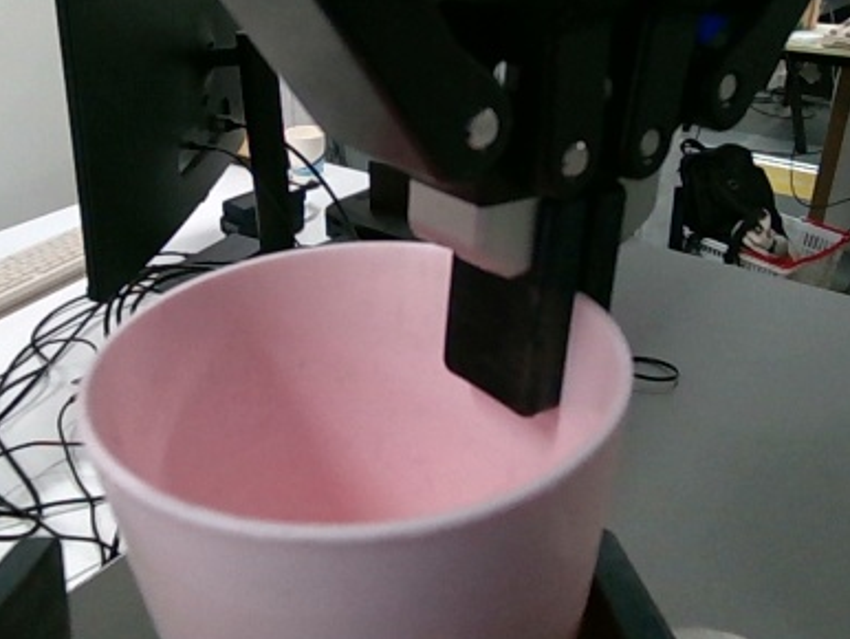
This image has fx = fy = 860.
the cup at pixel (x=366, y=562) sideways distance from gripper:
10 mm to the right
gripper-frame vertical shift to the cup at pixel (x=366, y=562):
35 mm up
